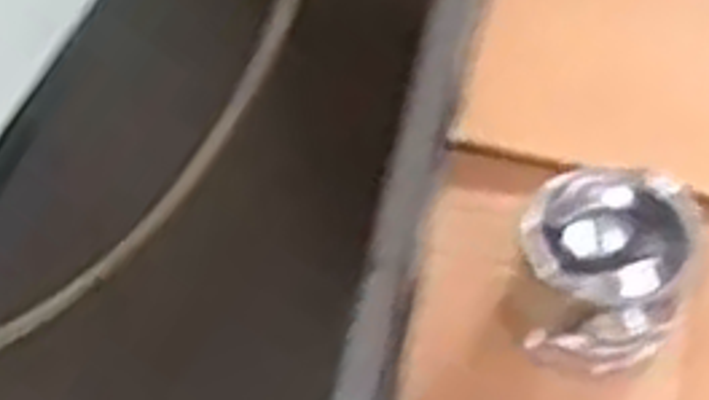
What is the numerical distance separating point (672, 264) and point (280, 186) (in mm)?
632

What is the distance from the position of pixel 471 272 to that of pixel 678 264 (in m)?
0.119

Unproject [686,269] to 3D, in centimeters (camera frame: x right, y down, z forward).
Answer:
(19.3, 4.1, 95.2)

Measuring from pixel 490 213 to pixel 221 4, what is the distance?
0.770 meters

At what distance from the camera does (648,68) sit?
1113 millimetres

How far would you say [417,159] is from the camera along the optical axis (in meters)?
0.935

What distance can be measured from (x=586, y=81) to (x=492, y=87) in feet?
0.208

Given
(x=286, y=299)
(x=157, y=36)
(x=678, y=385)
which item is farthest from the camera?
(x=157, y=36)

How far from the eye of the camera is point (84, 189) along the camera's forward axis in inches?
64.14

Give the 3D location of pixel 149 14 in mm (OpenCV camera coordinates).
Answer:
(-207, -187, 1675)

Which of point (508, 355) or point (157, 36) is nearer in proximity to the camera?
point (508, 355)

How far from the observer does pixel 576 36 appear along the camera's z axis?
1.113 m

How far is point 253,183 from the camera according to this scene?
1.501 m

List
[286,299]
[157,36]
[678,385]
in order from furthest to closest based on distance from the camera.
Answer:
[157,36] → [286,299] → [678,385]

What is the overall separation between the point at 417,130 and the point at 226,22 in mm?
793

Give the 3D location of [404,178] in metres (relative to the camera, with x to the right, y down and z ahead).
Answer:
(0.028, -0.012, 0.915)

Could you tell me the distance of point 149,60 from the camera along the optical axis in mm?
1664

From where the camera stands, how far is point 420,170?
0.924 m

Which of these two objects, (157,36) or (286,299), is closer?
(286,299)

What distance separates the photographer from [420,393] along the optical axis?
36.77 inches

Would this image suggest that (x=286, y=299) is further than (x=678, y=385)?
Yes

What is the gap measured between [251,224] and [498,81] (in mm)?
432

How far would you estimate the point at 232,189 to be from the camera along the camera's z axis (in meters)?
1.490
